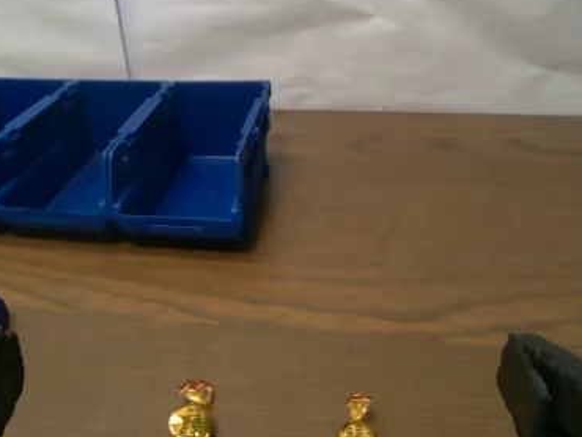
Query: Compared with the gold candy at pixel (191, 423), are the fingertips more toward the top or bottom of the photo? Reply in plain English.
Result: The fingertips are closer to the top edge than the gold candy at pixel (191, 423).
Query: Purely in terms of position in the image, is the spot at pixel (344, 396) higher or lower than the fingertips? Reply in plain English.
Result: In the image, the spot at pixel (344, 396) appears lower than the fingertips.
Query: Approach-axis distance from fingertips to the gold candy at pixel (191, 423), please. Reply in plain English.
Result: The forward offset of the gold candy at pixel (191, 423) from the gripper's fingertips along the tool axis is 9.5 cm.
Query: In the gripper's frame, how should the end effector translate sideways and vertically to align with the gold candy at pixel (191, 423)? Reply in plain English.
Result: In the gripper's frame, pointing the fingers straight at the gold candy at pixel (191, 423) calls for a shift of 4.0 cm to the left and 15.9 cm down.
